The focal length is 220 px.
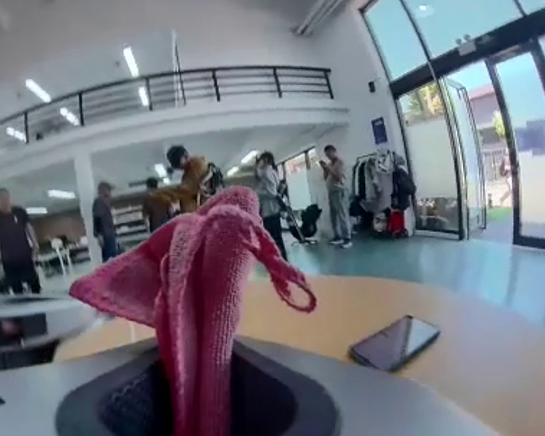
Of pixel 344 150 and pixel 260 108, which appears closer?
pixel 260 108

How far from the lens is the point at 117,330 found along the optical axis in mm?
414

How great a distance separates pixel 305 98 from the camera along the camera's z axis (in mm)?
4092

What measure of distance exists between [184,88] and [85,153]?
2.118m

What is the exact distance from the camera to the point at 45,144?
2.205 meters

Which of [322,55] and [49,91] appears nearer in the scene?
[49,91]

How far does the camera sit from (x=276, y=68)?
4.026m

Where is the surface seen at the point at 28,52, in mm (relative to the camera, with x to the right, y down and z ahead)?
(-4274, -3412, 1837)

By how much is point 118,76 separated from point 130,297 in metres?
4.852

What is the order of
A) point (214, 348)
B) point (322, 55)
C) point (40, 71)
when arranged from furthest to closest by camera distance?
1. point (322, 55)
2. point (40, 71)
3. point (214, 348)

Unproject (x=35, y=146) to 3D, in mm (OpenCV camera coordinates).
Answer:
(-3783, -1315, 2119)

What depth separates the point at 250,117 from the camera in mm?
3727

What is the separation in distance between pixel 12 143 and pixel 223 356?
5.456 metres

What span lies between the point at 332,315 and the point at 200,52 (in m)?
4.722

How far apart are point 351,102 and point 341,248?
2889 mm

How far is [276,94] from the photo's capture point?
13.541 feet

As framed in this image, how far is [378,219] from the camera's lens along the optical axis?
4.148 meters

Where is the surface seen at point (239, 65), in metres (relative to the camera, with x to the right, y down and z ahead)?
(-0.468, -2.947, 3.745)

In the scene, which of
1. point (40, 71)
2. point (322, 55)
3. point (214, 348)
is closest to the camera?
point (214, 348)

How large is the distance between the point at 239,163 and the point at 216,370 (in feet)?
17.655

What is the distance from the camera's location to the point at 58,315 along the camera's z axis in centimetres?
10.9

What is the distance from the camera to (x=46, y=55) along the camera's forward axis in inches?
82.07

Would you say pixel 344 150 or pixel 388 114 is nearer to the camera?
pixel 388 114
